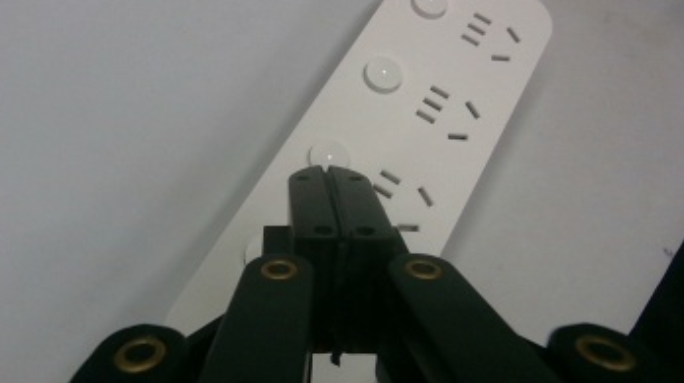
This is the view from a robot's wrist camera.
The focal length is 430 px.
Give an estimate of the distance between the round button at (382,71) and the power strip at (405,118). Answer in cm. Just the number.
2

